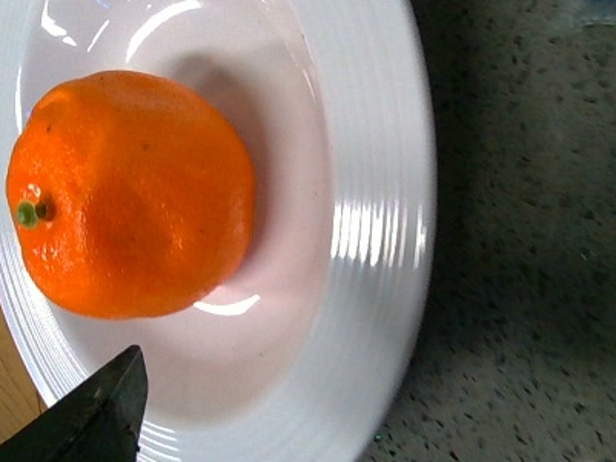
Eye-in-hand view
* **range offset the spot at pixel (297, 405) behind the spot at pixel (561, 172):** 21 mm
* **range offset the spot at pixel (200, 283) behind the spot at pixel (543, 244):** 34 mm
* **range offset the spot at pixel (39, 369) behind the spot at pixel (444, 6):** 100 mm
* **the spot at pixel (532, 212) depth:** 138 mm
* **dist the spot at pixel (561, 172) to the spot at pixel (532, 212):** 11 mm
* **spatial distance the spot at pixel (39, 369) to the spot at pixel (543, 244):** 199 mm
